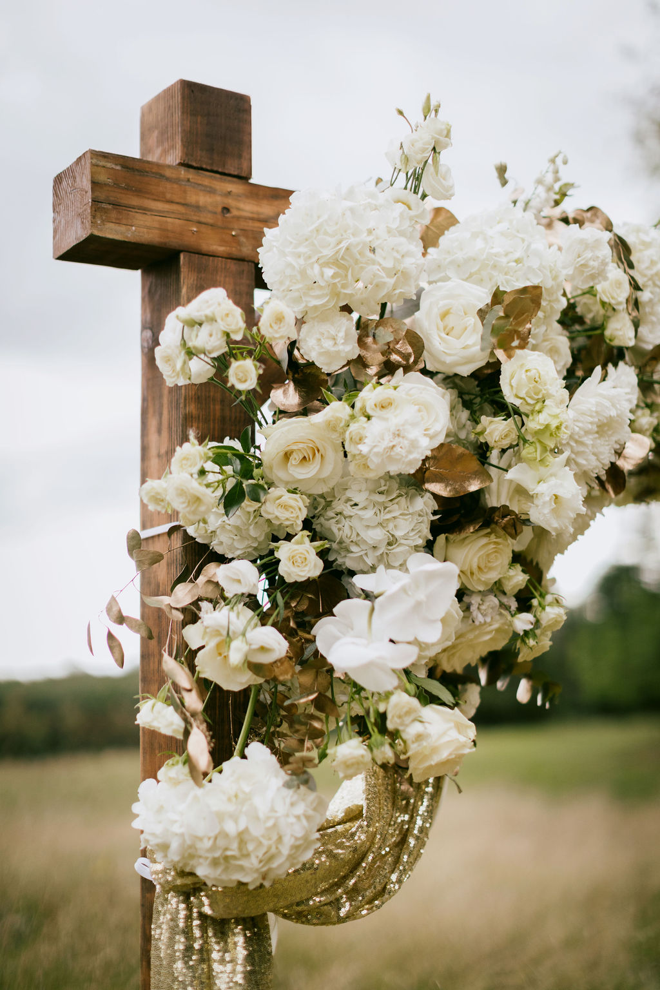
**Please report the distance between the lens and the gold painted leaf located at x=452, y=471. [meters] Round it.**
From the viewpoint of this photo, the gold painted leaf located at x=452, y=471 is 0.93 m away.

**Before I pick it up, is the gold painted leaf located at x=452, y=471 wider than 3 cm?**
Yes

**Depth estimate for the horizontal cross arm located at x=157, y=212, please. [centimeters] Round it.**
The horizontal cross arm located at x=157, y=212 lies at roughly 105 cm from the camera.

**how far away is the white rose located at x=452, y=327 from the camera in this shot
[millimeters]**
The distance between the lens and the white rose located at x=452, y=327 is 962 mm.

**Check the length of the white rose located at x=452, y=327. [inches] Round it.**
Taking its longest dimension, the white rose located at x=452, y=327 measures about 3 in.

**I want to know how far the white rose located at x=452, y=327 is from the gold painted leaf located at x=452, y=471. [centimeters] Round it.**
As the crow flies, the white rose located at x=452, y=327 to the gold painted leaf located at x=452, y=471 is 12 cm.

